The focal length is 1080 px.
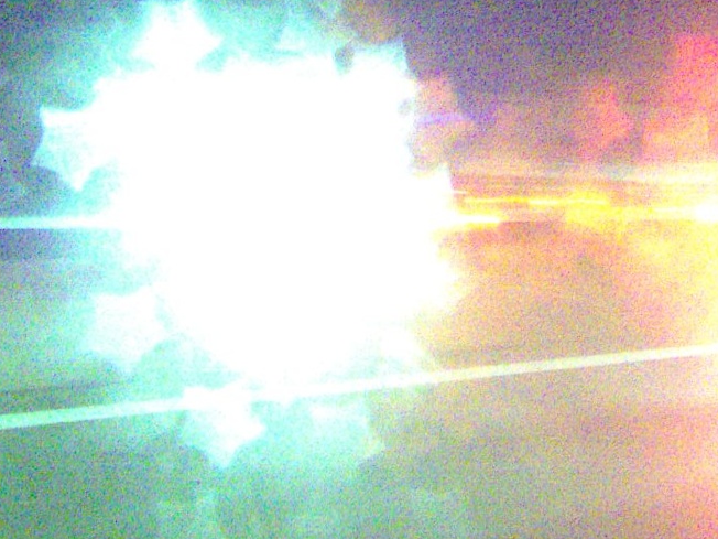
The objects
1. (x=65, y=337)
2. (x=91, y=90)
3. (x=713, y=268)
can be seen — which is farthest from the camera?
(x=91, y=90)

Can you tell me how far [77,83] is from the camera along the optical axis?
54.6 m

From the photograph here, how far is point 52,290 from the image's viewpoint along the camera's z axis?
7121mm

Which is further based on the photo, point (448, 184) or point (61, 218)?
point (448, 184)

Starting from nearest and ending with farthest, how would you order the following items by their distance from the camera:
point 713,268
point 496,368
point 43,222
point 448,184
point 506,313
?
point 713,268 → point 496,368 → point 506,313 → point 43,222 → point 448,184

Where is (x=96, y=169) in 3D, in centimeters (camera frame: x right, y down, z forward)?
(-1370, -500, 5572)

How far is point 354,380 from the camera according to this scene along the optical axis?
289 inches

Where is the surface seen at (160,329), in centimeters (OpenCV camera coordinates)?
(-138, 39, 749)

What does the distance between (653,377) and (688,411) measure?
84cm

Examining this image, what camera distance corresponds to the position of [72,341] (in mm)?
7152

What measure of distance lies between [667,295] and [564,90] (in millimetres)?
22338

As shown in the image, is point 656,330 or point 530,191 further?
point 530,191

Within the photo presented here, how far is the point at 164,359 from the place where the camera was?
7.41 m

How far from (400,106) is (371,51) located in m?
1.87

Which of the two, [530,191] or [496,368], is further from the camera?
[530,191]

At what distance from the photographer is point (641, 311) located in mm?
5863

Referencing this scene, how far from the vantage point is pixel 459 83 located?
25.1 m

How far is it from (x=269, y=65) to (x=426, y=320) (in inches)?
586

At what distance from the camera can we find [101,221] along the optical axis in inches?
402

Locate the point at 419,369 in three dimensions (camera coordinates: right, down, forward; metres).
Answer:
(0.41, 0.67, 7.76)

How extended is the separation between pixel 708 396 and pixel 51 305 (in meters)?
4.09

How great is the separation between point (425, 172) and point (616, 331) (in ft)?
60.9

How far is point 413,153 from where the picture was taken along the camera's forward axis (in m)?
24.3
